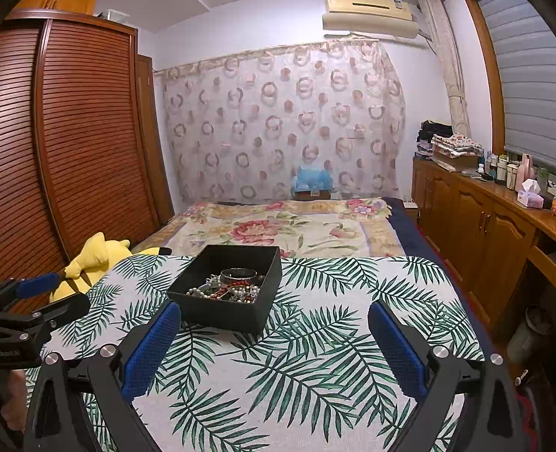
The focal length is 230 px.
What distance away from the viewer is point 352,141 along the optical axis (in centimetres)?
192.7

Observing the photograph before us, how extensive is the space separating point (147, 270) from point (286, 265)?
0.295m

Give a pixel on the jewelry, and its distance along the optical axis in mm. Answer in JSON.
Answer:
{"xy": [230, 285], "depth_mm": 316}

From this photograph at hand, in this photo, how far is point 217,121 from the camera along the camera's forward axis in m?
2.010

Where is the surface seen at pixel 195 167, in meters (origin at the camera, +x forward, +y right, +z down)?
(2.224, -0.845, -0.605)

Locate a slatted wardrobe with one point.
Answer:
(68, 135)

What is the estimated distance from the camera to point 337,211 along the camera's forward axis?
1.353 metres

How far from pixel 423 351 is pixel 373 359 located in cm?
18.7

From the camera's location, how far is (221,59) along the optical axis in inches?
68.92

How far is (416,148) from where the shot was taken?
1.842m

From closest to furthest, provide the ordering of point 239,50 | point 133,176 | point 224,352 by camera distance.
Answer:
point 224,352 → point 133,176 → point 239,50

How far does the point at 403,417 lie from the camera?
13.8 centimetres

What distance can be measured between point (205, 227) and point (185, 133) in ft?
4.330

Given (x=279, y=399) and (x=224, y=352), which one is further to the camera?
(x=224, y=352)

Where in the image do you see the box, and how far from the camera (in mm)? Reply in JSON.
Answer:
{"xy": [219, 313], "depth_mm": 263}

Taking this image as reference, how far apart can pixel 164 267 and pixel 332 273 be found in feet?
1.089

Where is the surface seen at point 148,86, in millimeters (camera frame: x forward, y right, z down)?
(1779, -1304, -1447)

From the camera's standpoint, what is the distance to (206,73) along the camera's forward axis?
1820 mm

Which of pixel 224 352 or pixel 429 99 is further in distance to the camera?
pixel 429 99

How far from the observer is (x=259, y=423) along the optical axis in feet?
0.525
